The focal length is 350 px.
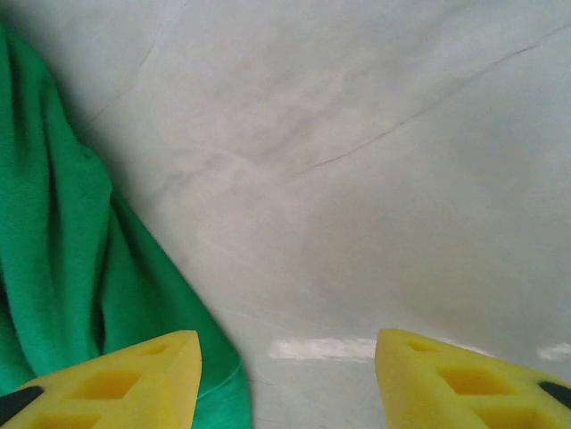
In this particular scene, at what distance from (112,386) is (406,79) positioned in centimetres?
9.8

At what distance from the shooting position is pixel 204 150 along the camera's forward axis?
4.76 inches

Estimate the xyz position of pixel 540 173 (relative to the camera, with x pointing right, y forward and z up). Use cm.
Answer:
(6.0, 8.0, 1.0)

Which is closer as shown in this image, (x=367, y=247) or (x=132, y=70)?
(x=367, y=247)

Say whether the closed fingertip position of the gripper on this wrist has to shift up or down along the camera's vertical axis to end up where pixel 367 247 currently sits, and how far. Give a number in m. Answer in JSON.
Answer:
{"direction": "up", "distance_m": 0.026}

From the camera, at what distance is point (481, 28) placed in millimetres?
79

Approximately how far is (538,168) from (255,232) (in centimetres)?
8.0

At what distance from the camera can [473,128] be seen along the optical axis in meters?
0.084

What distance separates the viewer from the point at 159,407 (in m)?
0.066

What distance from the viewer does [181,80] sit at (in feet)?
0.388

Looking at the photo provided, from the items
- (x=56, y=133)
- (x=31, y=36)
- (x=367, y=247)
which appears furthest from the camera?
(x=31, y=36)

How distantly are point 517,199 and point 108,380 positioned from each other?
0.100 m

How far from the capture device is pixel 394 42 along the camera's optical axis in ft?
0.286

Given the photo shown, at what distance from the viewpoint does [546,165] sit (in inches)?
3.13

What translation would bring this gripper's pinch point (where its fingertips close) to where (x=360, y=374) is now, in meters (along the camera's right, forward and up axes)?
(0.025, 0.022, -0.017)

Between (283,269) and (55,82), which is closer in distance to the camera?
(283,269)

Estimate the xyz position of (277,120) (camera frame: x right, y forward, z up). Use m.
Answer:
(-0.001, 0.106, 0.029)

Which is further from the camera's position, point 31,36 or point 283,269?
point 31,36

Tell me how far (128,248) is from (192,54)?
0.077m

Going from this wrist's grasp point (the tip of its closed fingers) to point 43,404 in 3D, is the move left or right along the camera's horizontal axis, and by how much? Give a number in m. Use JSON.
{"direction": "left", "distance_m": 0.042}

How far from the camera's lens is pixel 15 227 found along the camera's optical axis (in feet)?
0.379

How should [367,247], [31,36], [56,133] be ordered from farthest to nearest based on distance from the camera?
[31,36] → [56,133] → [367,247]

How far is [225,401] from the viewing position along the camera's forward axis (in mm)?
133

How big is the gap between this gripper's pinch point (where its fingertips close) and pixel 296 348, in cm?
3.3

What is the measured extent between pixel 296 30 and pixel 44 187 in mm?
99

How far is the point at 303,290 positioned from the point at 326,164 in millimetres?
42

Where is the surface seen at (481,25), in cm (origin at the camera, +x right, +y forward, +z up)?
(4.5, 7.9, 4.3)
